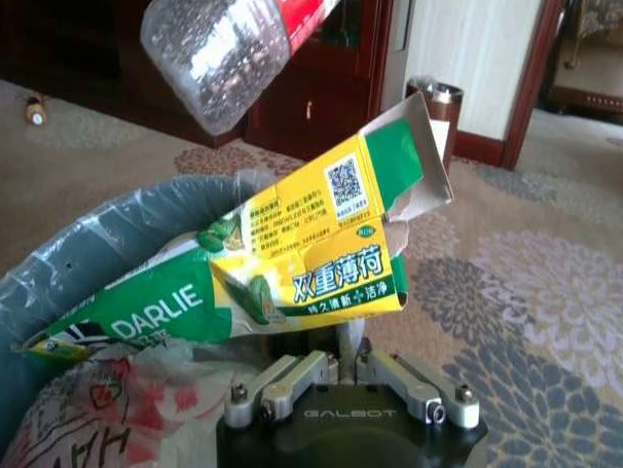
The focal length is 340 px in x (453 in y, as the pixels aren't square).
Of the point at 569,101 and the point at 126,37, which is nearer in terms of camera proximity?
the point at 126,37

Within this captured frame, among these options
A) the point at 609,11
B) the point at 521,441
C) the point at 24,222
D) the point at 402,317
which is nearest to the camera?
the point at 521,441

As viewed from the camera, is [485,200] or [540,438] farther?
[485,200]

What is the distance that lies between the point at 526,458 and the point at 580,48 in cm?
302.8

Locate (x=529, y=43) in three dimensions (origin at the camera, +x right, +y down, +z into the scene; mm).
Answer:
(930, -607, 1384)

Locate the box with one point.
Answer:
(288,252)

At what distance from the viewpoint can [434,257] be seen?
36.47 inches

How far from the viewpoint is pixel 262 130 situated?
1.443 meters

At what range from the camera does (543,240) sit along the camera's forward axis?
1.057 metres

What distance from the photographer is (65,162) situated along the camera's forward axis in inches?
46.42

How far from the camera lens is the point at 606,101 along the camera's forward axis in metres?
2.545

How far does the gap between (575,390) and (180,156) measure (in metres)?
1.295

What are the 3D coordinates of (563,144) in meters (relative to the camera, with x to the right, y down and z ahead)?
(1.541, -0.410, 1.977)

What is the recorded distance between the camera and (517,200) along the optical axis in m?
1.279

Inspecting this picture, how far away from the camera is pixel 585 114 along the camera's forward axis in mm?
2710

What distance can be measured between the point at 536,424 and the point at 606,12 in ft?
9.832

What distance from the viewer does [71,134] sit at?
1.378 metres

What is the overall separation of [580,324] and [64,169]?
1.547 metres
